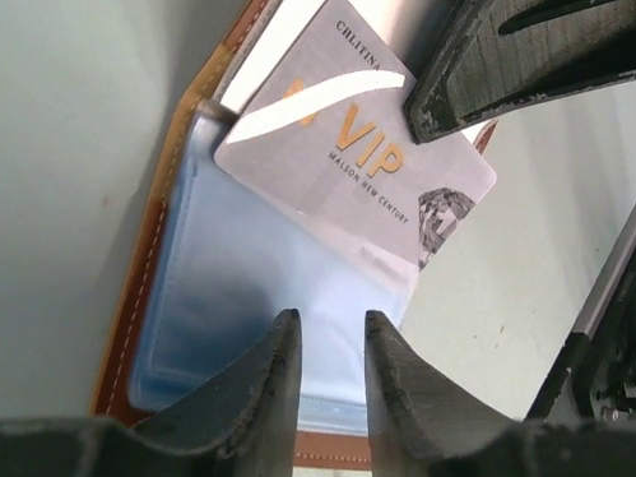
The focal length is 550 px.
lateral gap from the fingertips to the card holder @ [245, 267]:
Left 0.024 meters
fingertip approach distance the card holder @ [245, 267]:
0.013 meters
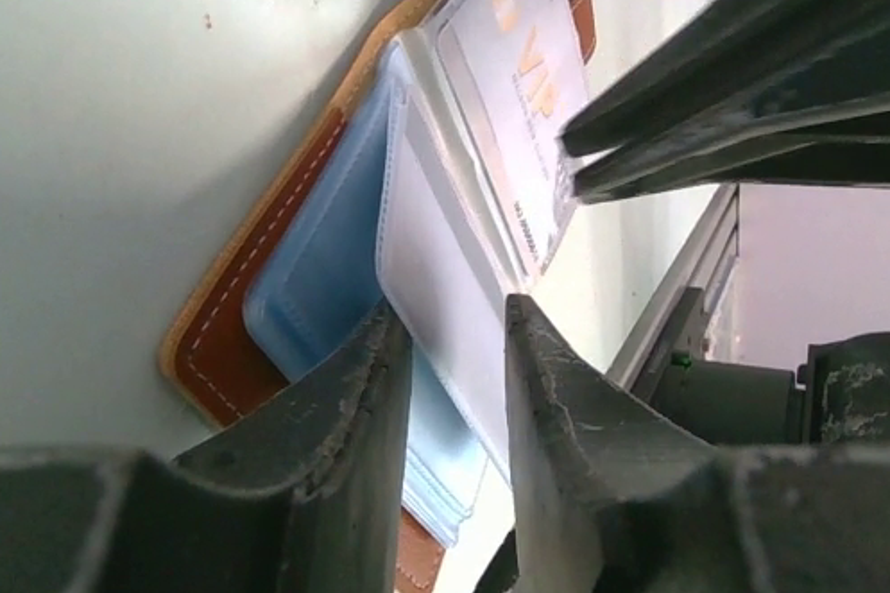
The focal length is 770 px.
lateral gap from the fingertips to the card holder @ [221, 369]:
Left 0.037 meters
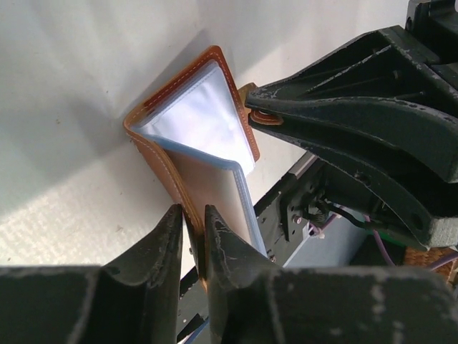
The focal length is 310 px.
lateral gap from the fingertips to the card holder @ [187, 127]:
Left 0.004 meters
